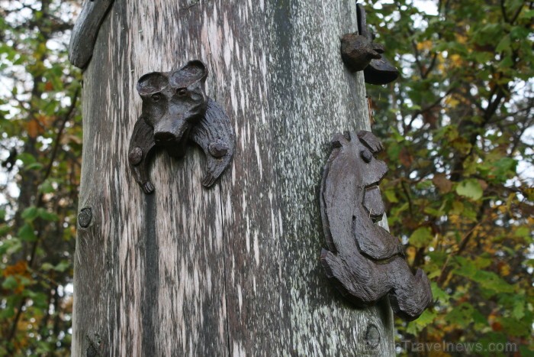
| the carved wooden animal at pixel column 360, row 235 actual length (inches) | 10.2 |
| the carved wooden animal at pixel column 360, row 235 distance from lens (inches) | 45.1 |
